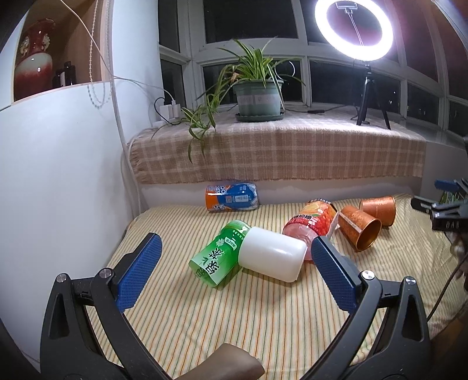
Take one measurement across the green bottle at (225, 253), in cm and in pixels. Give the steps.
Actual span ≈ 5.7 cm
Opposite edges: (212, 240), (237, 265)
Apparent span = √((237 - 212)² + (265 - 240)²) = 35 px
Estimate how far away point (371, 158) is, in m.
0.375
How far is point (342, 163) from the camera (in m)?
0.396
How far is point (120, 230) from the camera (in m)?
0.422
